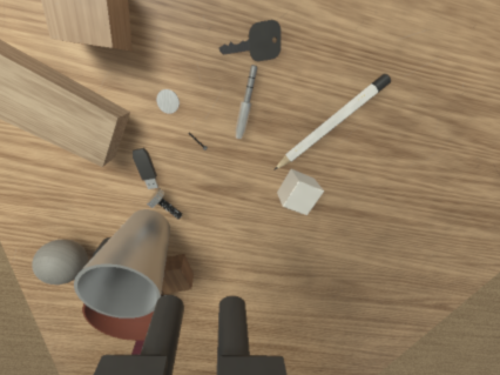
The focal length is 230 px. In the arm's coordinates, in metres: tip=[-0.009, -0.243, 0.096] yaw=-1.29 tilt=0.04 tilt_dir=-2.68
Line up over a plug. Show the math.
Plug: pixel (146, 167)
Spot straight below the gripper: (215, 168)
Error right in the image ≈ -0.074 m
Error up in the image ≈ 0.003 m
Image right, in the arm's axes = (cos(yaw), sin(yaw)) = (cos(-1.29), sin(-1.29)) = (0.277, -0.961)
Image up, in the arm's axes = (-sin(yaw), cos(yaw)) = (0.961, 0.277)
Move = error right · image right + error up · image up = -0.074 · (0.277, -0.961) + 0.003 · (0.961, 0.277) = (-0.018, 0.072) m
Goal = tip + move = (-0.009, -0.243) + (-0.018, 0.072) = (-0.027, -0.171) m
Length of the move = √((-0.018)² + 0.072²) = 0.074 m
Lined up to begin with (within 0.02 m)? 0.074 ≥ 0.02, so no
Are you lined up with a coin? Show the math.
Coin: pixel (168, 101)
Spot straight below the gripper: (215, 168)
Error right in the image ≈ -0.044 m
Error up in the image ≈ 0.067 m
Image right, in the arm's axes = (cos(yaw), sin(yaw)) = (cos(-1.29), sin(-1.29)) = (0.277, -0.961)
Image up, in the arm's axes = (-sin(yaw), cos(yaw)) = (0.961, 0.277)
Move = error right · image right + error up · image up = -0.044 · (0.277, -0.961) + 0.067 · (0.961, 0.277) = (0.052, 0.061) m
Goal = tip + move = (-0.009, -0.243) + (0.052, 0.061) = (0.043, -0.182) m
Length of the move = √(0.052² + 0.061²) = 0.080 m
Lined up (within 0.02 m)? 0.080 ≥ 0.02, so no
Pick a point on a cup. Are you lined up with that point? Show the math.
Cup: pixel (135, 255)
Spot straight below the gripper: (215, 168)
Error right in the image ≈ -0.069 m
Error up in the image ≈ -0.050 m
Image right, in the arm's axes = (cos(yaw), sin(yaw)) = (cos(-1.29), sin(-1.29)) = (0.277, -0.961)
Image up, in the arm's axes = (-sin(yaw), cos(yaw)) = (0.961, 0.277)
Move = error right · image right + error up · image up = -0.069 · (0.277, -0.961) + (-0.050) · (0.961, 0.277) = (-0.067, 0.052) m
Goal = tip + move = (-0.009, -0.243) + (-0.067, 0.052) = (-0.076, -0.191) m
Length of the move = √((-0.067)² + 0.052²) = 0.085 m
Lined up (within 0.02 m)? 0.085 ≥ 0.02, so no
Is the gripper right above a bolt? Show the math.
Bolt: pixel (163, 203)
Spot straight below the gripper: (215, 168)
Error right in the image ≈ -0.059 m
Error up in the image ≈ -0.038 m
Image right, in the arm's axes = (cos(yaw), sin(yaw)) = (cos(-1.29), sin(-1.29)) = (0.277, -0.961)
Image up, in the arm's axes = (-sin(yaw), cos(yaw)) = (0.961, 0.277)
Move = error right · image right + error up · image up = -0.059 · (0.277, -0.961) + (-0.038) · (0.961, 0.277) = (-0.053, 0.046) m
Goal = tip + move = (-0.009, -0.243) + (-0.053, 0.046) = (-0.062, -0.197) m
Length of the move = √((-0.053)² + 0.046²) = 0.070 m
Lined up (within 0.02 m)? 0.070 ≥ 0.02, so no
